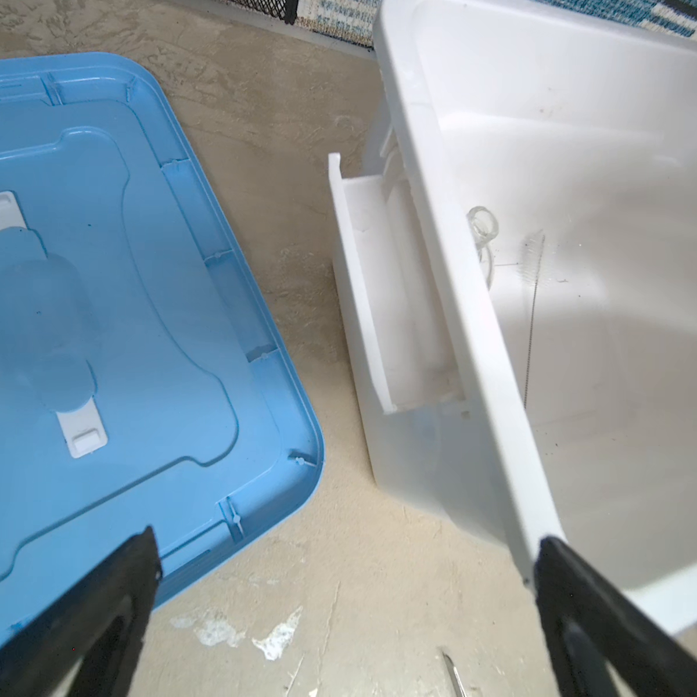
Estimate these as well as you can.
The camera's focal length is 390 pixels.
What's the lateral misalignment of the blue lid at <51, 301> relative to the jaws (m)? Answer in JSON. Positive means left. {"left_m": 0.175}
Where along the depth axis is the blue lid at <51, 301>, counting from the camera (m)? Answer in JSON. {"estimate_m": 0.237}
